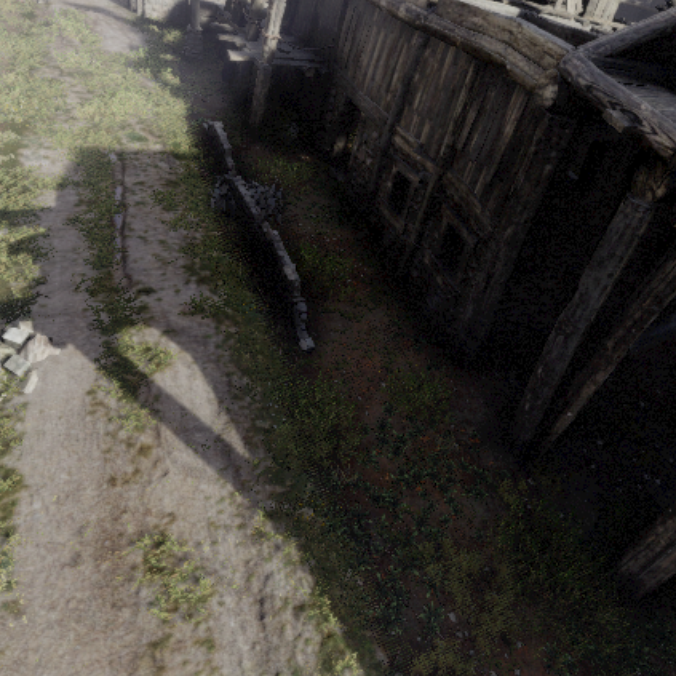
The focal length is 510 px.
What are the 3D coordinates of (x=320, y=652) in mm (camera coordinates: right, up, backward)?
(-196, -3568, -6406)

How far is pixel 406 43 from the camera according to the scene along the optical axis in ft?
37.4

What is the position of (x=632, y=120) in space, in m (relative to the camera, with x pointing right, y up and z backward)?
(3.95, 2.92, -6.48)

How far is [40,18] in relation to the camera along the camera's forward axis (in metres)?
18.8

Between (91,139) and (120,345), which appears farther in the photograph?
(91,139)

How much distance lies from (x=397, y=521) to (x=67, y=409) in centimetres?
512

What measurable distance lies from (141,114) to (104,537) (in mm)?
12906

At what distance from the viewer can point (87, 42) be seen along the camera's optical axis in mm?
17967

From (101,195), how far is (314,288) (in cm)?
562

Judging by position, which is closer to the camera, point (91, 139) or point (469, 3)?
point (469, 3)

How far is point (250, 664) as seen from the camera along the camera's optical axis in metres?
6.18

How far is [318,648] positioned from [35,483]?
409cm

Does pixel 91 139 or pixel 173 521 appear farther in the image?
pixel 91 139

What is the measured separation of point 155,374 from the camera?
8.62 metres

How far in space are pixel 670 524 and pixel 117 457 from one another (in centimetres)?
755

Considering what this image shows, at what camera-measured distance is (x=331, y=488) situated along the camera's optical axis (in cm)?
784

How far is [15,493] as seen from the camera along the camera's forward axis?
6832mm

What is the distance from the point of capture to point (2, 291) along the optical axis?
920 centimetres

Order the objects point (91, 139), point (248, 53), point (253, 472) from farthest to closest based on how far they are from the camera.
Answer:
point (248, 53), point (91, 139), point (253, 472)

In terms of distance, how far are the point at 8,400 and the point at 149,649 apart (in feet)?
13.3

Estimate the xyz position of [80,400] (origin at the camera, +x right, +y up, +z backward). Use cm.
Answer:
(-388, -89, -795)

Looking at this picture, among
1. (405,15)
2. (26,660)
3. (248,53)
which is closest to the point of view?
(26,660)

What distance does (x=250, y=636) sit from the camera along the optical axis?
6365mm
